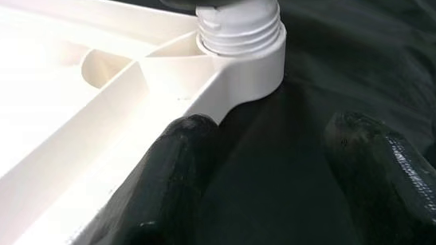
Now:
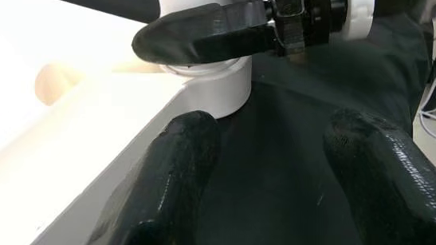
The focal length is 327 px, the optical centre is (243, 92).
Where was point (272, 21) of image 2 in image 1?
moved
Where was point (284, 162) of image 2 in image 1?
[307, 156]
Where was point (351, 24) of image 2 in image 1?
moved
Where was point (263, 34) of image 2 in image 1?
moved
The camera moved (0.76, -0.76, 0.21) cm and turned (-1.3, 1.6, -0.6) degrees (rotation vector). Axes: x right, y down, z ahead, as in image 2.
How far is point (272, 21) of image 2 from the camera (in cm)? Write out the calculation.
Match in image 1: it moved, so can't triangulate
Estimated depth ≈ 14.4 cm
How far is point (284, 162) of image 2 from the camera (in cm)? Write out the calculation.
Match in image 1: (307, 156)
Lens distortion: small
Without the rotation = (307, 156) rotated by (1.3, -1.6, 0.6) degrees = (297, 149)
Disparity in x = 297 - 284 = 13 px
Pixels from centre = 297 - 243 = 54 px
Depth = (focal length × move right - pixels from centre × move ahead) / disparity = (327 × 0.76 - 54 × 0.21) / 13 = (248.52 - 11.34) / 13 = 237.18 / 13 = 18.2 cm
